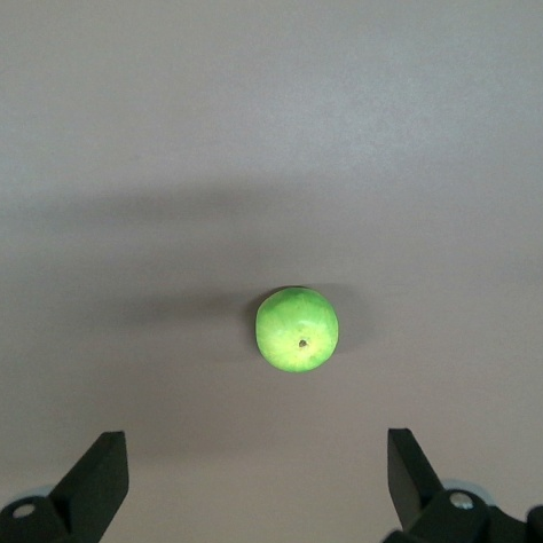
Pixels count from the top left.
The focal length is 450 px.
Operator question: is the apple on the right of the gripper? Answer yes or no.
=> Yes.
Estimate the camera's range to the apple. Measure in cm.
=> About 39.3 centimetres.
